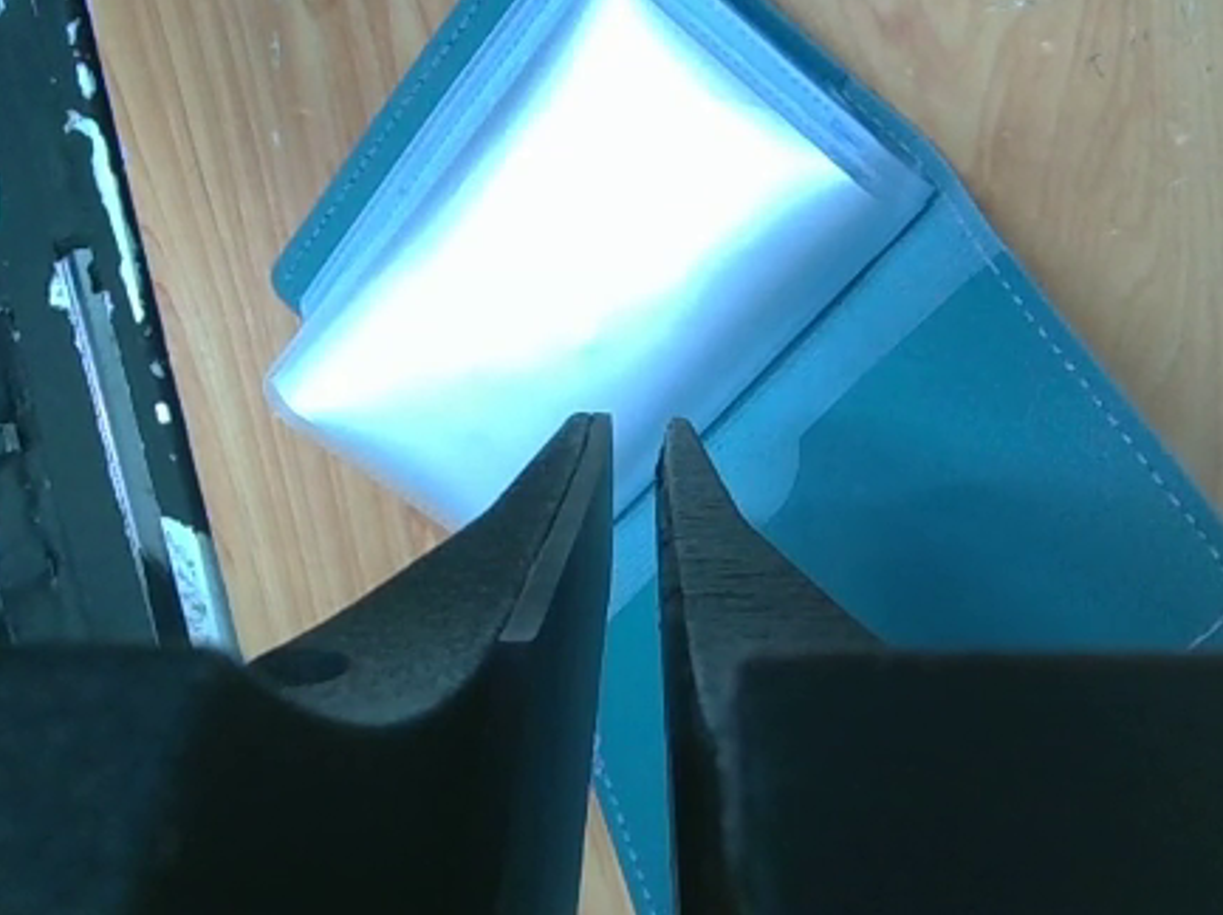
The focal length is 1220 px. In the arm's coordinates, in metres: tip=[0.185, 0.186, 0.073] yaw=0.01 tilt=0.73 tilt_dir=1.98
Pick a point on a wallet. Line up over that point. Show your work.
Wallet: pixel (639, 230)
Where the gripper would land: (730, 358)
Error right in the picture ≈ -0.013 m
Error up in the picture ≈ 0.020 m
Picture right, in the arm's axes = (cos(yaw), sin(yaw)) = (cos(0.01), sin(0.01)) = (1.000, 0.010)
Picture up, in the arm's axes = (-sin(yaw), cos(yaw)) = (-0.010, 1.000)
Move = error right · picture right + error up · picture up = -0.013 · (1.000, 0.010) + 0.020 · (-0.010, 1.000) = (-0.013, 0.020) m
New position = tip + move = (0.185, 0.186) + (-0.013, 0.020) = (0.172, 0.206) m
Length of the move = √((-0.013)² + 0.020²) = 0.024 m
Lined up before moving (within 0.02 m)? 0.024 ≥ 0.02, so no
